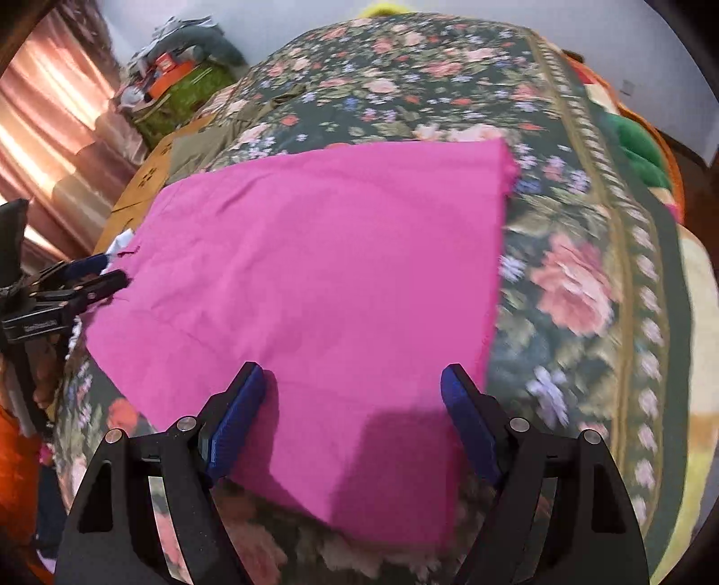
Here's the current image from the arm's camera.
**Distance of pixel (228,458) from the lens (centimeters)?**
approximately 7.2 cm

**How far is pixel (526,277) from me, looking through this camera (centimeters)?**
approximately 12.9 cm

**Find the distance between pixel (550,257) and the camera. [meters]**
approximately 0.124 m

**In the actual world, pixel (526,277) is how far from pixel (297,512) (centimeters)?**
approximately 15.6 cm

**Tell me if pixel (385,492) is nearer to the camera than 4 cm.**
no

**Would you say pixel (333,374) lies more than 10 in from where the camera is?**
no

